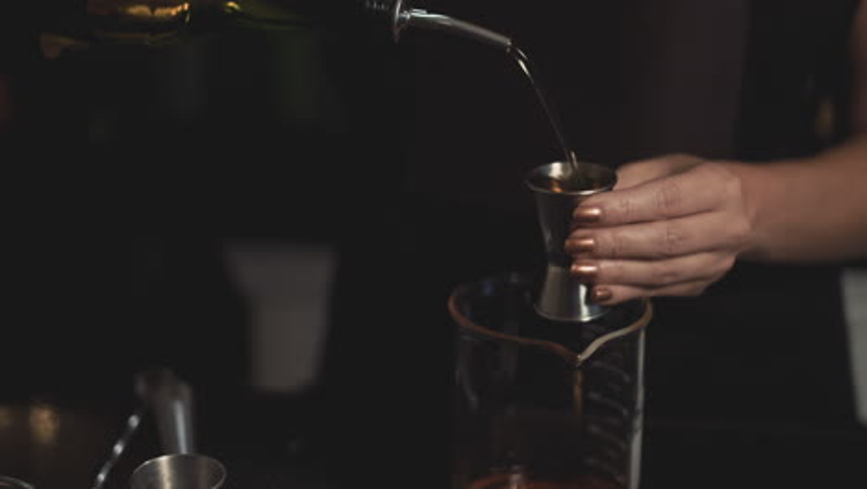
Q1. Sanity check: how long is the jigger rim seen at (x=564, y=171) really in mm?
A1. About 43mm.

